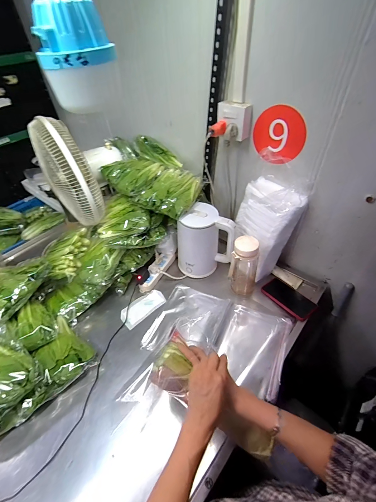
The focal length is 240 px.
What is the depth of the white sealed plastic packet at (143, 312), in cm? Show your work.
Endpoints: (123, 322), (160, 292)
Physical size ≈ 16.2 cm
Size in the image = √((160 - 123)² + (322 - 292)²) = 48 px
Distance = focal length × physical size / size in the image = 240 × 16.2 / 48 = 81.0 cm
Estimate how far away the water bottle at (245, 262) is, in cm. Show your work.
Endpoints: (248, 235), (238, 295)
Physical size ≈ 19.4 cm
Size in the image = √((248 - 238)² + (295 - 235)²) = 61 px
Distance = focal length × physical size / size in the image = 240 × 19.4 / 61 = 76.3 cm
